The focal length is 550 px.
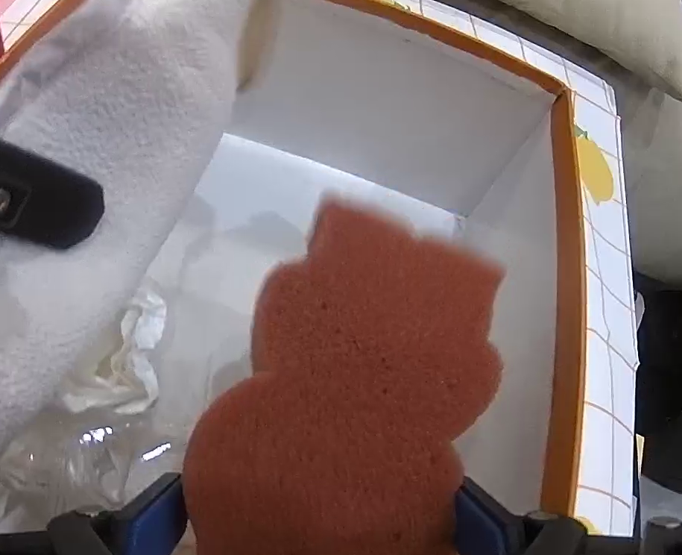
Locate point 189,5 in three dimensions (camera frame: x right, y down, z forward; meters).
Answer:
(-0.031, -0.059, 0.107)

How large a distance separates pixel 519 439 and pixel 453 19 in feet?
1.297

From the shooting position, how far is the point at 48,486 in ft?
0.636

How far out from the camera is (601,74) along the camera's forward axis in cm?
51.1

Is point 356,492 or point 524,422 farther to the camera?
point 524,422

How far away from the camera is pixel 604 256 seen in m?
0.364

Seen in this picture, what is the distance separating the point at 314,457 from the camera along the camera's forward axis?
0.117 metres

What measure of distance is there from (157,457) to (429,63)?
0.210 meters

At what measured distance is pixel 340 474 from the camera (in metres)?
0.117

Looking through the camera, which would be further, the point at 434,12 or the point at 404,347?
the point at 434,12

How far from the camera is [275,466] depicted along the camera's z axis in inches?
4.54

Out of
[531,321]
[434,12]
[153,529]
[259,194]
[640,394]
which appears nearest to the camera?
[153,529]

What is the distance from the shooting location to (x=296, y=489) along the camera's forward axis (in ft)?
0.375

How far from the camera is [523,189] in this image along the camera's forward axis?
0.247m

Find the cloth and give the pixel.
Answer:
(130,115)

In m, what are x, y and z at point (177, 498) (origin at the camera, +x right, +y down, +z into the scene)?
(-0.036, 0.048, 0.113)

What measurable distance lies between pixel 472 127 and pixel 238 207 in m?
0.126

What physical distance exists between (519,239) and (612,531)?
172mm
